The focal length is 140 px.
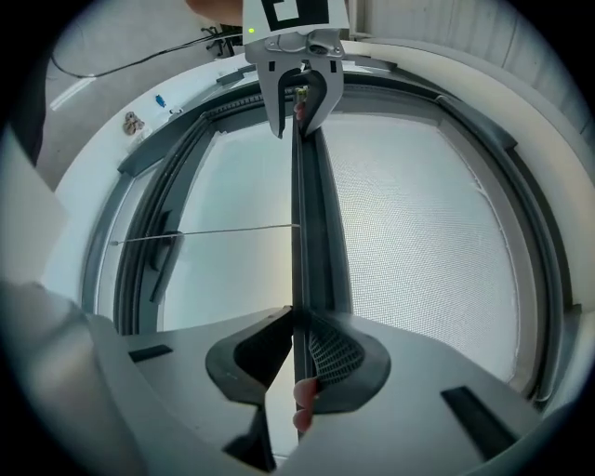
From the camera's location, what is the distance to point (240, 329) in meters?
0.066

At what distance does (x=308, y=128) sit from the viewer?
157mm
